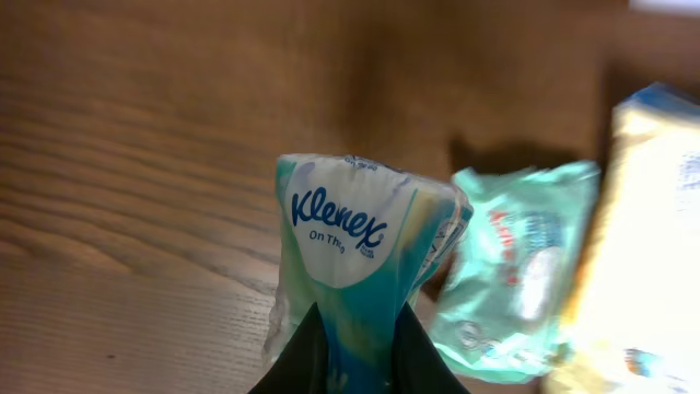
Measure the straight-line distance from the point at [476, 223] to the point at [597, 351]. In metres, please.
0.100 metres.

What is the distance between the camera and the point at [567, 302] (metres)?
0.188 metres.

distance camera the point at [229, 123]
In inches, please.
7.9 inches.

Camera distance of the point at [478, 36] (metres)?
0.195 metres.

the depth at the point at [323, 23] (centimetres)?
19.4 centimetres.

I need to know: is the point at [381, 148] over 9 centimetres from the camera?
Yes.

